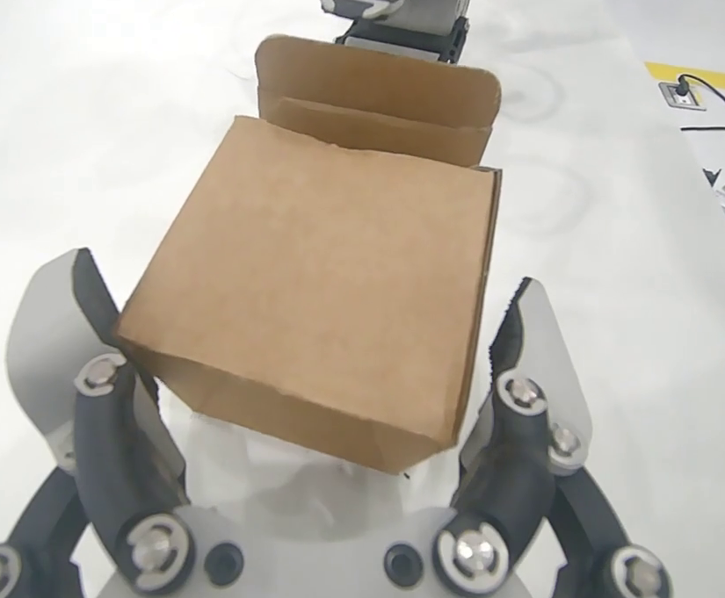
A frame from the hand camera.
Along the viewing direction, how far away is point column 146, row 51? Answer in a sentence.
=> Point column 146, row 51 is at a depth of 28.1 cm.
What depth would a depth sensor at the camera report for point column 424, row 119? Answer in a sentence.
=> The range from the camera to point column 424, row 119 is 11.8 cm.
Say the depth of point column 120, row 244. Answer in a sentence.
=> Seen from the camera, point column 120, row 244 lies at a depth of 19.7 cm.
